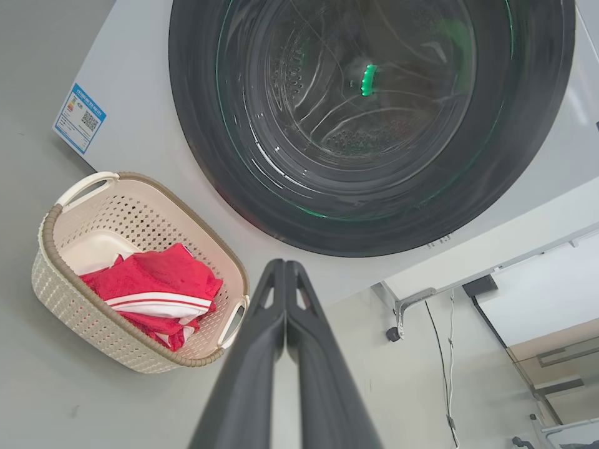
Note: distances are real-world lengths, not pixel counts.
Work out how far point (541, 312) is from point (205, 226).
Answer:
305.7 cm.
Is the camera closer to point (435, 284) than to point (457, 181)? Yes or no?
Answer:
No.
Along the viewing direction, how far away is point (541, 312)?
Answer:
252.2 cm.
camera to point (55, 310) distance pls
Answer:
35.4 cm.
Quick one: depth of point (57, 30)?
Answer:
65.4 cm.
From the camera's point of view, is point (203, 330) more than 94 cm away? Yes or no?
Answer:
No.
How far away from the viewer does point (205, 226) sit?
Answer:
49.8 cm.
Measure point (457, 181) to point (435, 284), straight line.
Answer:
90.4 cm.
